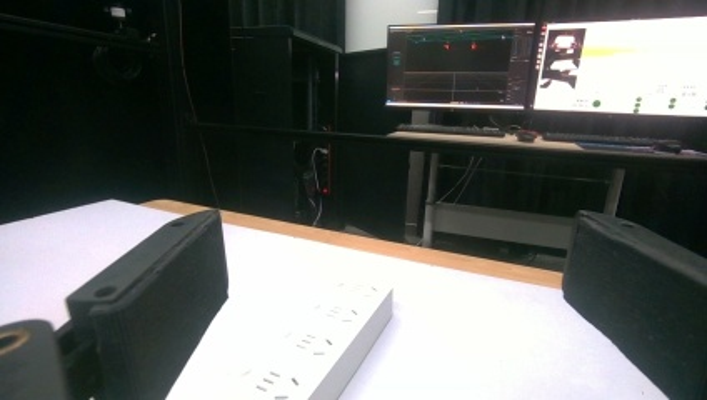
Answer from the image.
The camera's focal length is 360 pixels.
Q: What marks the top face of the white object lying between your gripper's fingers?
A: Groups of socket slots
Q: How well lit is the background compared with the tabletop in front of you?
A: The background is mostly very dark, while the tabletop is brightly lit.
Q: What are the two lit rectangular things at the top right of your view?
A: They are two computer monitors standing side by side on a desk.
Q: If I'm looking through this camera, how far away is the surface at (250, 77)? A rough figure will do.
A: approximately 1.7m
